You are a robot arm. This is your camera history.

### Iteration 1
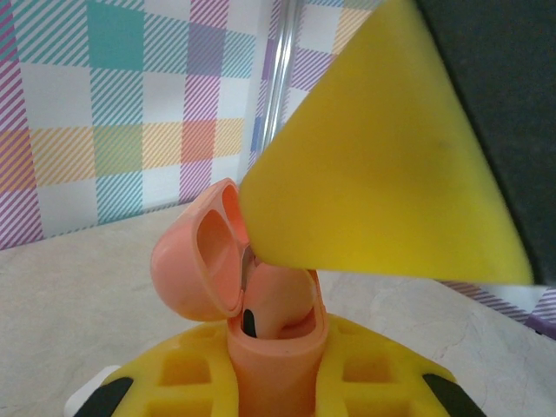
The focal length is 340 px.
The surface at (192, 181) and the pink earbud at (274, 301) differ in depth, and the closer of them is the pink earbud at (274, 301).
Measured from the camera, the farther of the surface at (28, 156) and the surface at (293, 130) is the surface at (28, 156).
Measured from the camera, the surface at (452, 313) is 0.54m away.

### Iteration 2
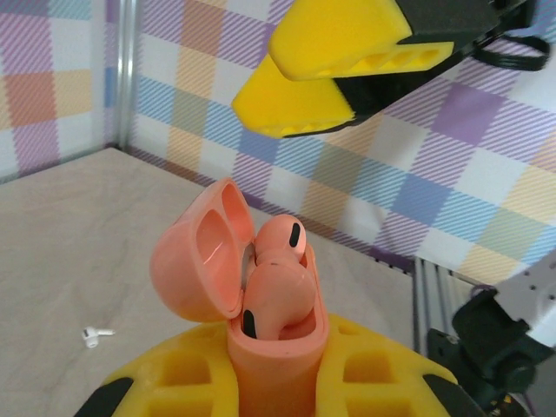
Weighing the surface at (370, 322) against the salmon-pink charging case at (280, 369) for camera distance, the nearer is the salmon-pink charging case at (280, 369).
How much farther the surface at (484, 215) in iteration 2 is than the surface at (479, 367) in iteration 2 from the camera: 0.28m.
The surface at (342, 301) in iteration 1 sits 0.52m from the camera.
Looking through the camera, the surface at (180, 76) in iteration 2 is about 0.74m away.
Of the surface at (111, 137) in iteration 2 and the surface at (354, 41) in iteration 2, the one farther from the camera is the surface at (111, 137) in iteration 2.
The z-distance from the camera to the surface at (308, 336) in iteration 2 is 0.07m.
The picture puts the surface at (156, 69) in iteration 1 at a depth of 0.59m.
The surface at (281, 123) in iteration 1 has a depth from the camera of 0.85m.
